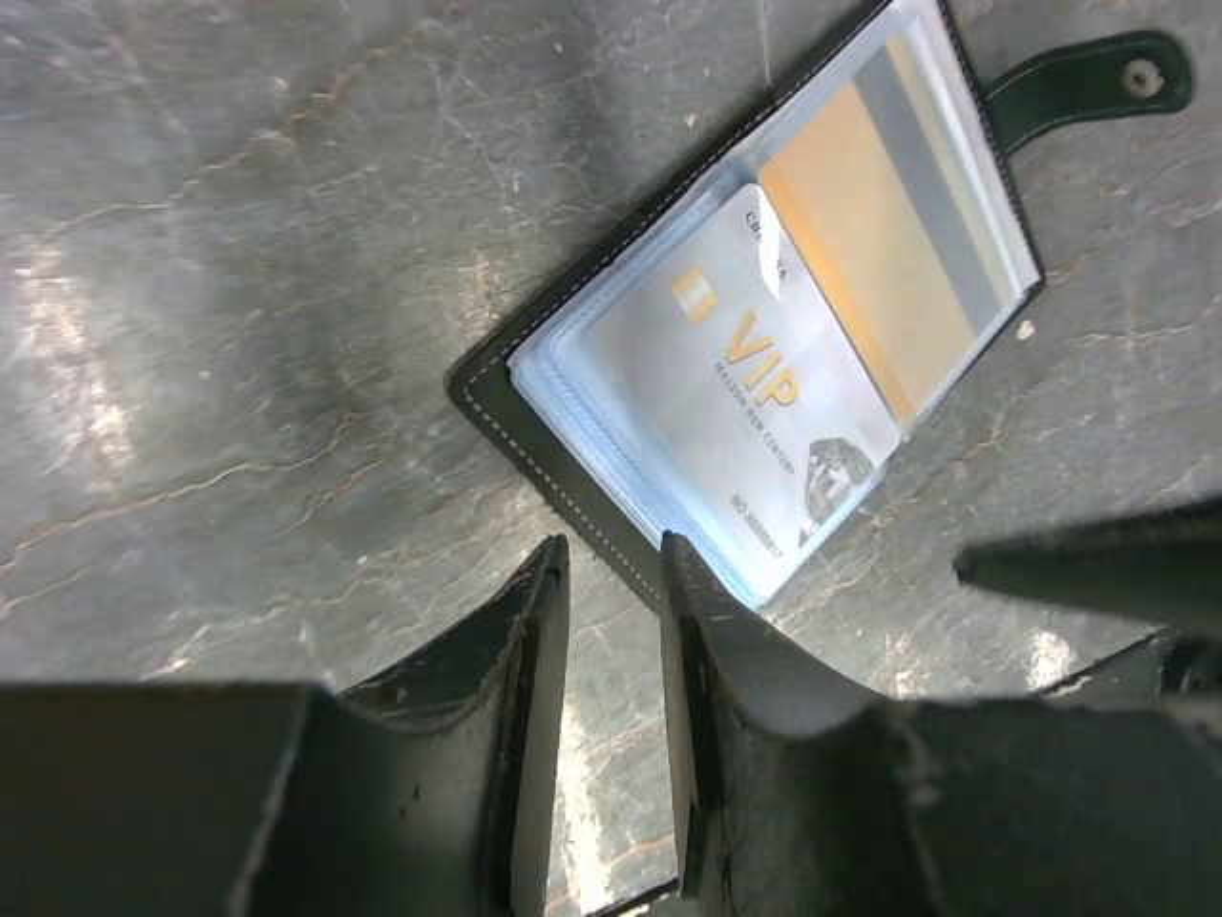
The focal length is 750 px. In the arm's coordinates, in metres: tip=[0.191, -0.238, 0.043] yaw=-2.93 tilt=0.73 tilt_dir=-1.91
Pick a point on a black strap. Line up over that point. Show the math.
Black strap: at (1127, 75)
Going straight down, the gripper lands at: (553, 511)
Offset right in the picture ≈ 0.136 m
Offset up in the picture ≈ 0.101 m
Picture right, in the arm's axes = (cos(yaw), sin(yaw)) = (cos(-2.93), sin(-2.93)) = (-0.978, -0.210)
Picture up, in the arm's axes = (-sin(yaw), cos(yaw)) = (0.210, -0.978)
Move = offset right · picture right + offset up · picture up = 0.136 · (-0.978, -0.210) + 0.101 · (0.210, -0.978) = (-0.112, -0.127) m
Goal = tip + move = (0.191, -0.238) + (-0.112, -0.127) = (0.079, -0.365) m
Length of the move = √((-0.112)² + (-0.127)²) = 0.169 m
Lined up to begin with (within 0.02 m)? 0.169 ≥ 0.02, so no
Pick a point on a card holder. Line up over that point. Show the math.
Card holder: at (753, 256)
Going straight down, the gripper lands at: (553, 511)
Offset right in the picture ≈ 0.048 m
Offset up in the picture ≈ 0.058 m
Picture right, in the arm's axes = (cos(yaw), sin(yaw)) = (cos(-2.93), sin(-2.93)) = (-0.978, -0.210)
Picture up, in the arm's axes = (-sin(yaw), cos(yaw)) = (0.210, -0.978)
Move = offset right · picture right + offset up · picture up = 0.048 · (-0.978, -0.210) + 0.058 · (0.210, -0.978) = (-0.035, -0.067) m
Goal = tip + move = (0.191, -0.238) + (-0.035, -0.067) = (0.156, -0.305) m
Length of the move = √((-0.035)² + (-0.067)²) = 0.076 m
Lined up to begin with (within 0.02 m)? 0.076 ≥ 0.02, so no
